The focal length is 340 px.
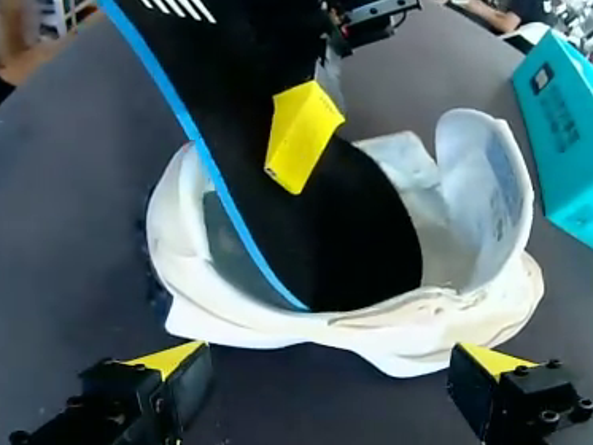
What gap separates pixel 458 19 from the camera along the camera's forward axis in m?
0.605

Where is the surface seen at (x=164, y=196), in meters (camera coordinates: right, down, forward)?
(-0.053, -0.010, 0.126)

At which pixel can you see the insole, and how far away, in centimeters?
[264,105], 12.7 centimeters

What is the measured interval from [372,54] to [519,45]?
149.6cm

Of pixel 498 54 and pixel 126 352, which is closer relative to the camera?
pixel 126 352

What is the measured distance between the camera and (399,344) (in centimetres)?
18.0

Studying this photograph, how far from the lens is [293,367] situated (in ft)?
0.668

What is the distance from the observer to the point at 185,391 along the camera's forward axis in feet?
0.289

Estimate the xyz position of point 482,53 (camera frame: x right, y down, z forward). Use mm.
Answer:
(366, -347, 537)

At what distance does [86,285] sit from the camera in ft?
0.645

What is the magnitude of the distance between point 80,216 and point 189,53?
0.186m

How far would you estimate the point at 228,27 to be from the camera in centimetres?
11.4

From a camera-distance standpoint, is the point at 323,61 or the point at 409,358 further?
the point at 409,358

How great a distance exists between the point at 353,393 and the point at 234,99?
192 millimetres

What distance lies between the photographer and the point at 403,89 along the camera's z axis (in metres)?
0.379

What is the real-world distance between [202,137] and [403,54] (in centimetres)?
44.0

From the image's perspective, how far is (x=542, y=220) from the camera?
334mm

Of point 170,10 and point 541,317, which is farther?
point 541,317

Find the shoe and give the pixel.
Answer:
[477,193]
